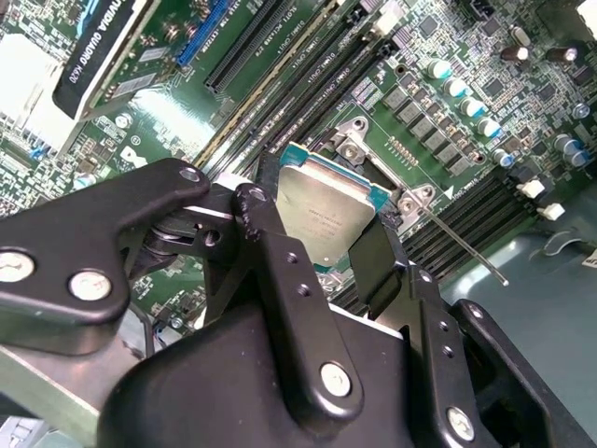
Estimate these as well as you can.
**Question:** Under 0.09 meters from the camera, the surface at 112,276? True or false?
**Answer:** true

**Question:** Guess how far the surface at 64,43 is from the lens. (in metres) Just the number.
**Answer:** 0.177

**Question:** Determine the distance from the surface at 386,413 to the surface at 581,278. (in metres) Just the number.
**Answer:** 0.167

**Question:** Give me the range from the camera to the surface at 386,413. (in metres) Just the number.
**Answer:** 0.070

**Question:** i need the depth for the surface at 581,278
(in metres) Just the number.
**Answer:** 0.181

